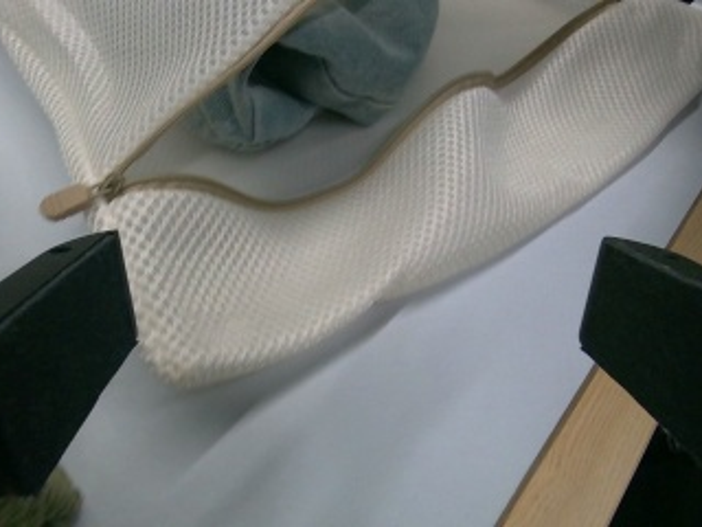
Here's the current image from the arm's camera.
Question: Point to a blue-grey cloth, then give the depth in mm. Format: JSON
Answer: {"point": [343, 66], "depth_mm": 198}

